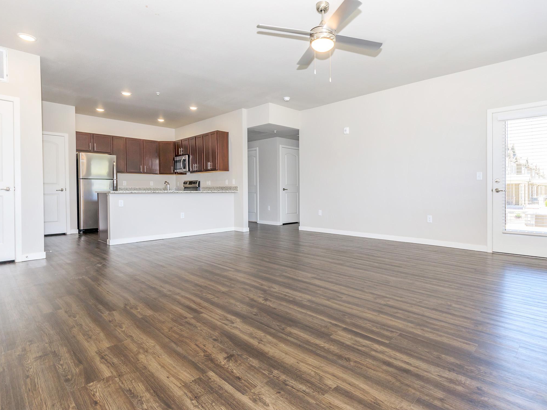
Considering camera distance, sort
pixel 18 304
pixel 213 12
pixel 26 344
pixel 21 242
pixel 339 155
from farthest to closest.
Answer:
pixel 339 155 > pixel 21 242 > pixel 213 12 > pixel 18 304 > pixel 26 344

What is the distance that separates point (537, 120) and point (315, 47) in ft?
10.4

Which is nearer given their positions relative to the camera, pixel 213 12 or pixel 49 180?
pixel 213 12

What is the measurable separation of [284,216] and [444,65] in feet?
15.9

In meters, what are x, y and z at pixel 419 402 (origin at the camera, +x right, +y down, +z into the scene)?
(0.60, 0.81, 1.28)

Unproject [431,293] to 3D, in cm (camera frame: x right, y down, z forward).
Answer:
(133, 74, 261)

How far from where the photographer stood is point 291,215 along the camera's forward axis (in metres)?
8.21

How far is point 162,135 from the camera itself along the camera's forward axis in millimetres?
8432

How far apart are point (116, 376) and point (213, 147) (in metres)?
5.81

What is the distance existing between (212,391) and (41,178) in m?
4.00

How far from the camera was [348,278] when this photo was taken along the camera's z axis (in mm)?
3077

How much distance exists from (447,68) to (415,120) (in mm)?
874

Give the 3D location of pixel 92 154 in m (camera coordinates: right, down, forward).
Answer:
(-3.90, -1.10, 6.74)

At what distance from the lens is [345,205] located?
5998mm

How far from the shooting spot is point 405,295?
2.57m

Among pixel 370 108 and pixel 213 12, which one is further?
pixel 370 108

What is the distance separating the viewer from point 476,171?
172 inches

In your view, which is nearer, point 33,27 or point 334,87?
point 33,27

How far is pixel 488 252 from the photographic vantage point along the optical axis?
13.9 ft

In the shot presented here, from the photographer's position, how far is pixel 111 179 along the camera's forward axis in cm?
703

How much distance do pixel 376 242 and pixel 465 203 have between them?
4.66 feet

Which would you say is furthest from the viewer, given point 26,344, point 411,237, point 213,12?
point 411,237

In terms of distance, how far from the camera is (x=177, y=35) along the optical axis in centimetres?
342
